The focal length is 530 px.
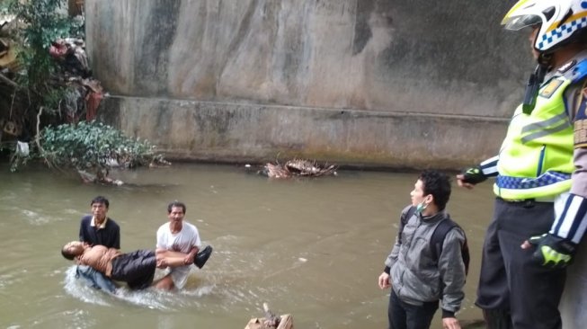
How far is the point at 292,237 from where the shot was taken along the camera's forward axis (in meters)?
6.86

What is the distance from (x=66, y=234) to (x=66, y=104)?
4.24 meters

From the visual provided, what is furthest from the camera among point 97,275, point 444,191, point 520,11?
point 97,275

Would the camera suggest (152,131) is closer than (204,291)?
No

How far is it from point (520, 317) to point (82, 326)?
11.3ft

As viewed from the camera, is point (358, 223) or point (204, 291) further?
point (358, 223)

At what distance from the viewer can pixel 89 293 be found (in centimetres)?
489

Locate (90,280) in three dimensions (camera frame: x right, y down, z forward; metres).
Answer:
(-1.89, 1.07, 4.96)

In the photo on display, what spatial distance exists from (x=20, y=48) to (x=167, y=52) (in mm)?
2574

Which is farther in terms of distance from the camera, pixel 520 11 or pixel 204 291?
pixel 204 291

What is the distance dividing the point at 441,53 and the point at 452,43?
0.30 metres

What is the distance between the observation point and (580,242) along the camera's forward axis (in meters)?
2.20

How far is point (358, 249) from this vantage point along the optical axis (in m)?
6.61

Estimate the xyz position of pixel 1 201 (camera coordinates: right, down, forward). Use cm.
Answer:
(-400, 51, 730)

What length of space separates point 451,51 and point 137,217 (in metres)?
7.23

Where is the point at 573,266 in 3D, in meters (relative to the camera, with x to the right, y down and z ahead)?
(1.24, 0.45, 2.36)

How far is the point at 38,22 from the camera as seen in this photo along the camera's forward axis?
29.6 ft

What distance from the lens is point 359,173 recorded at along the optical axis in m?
10.6

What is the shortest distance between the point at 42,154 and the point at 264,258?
14.4 feet

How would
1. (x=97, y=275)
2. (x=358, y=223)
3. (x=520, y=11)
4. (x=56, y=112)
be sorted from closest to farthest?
(x=520, y=11), (x=97, y=275), (x=358, y=223), (x=56, y=112)

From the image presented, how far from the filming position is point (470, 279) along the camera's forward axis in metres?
5.73

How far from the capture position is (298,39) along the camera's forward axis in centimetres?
1065

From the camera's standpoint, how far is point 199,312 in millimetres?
4770
